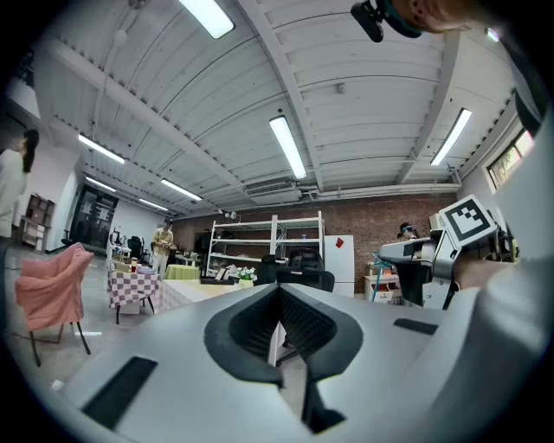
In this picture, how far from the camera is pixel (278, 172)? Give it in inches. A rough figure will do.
109 in
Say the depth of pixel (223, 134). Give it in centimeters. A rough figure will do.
183 cm
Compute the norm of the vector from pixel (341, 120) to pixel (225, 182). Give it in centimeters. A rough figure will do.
293 cm
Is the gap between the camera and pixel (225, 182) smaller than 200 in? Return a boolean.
true
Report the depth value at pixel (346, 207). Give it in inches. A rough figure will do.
114 in
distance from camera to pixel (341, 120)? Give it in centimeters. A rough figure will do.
146 cm
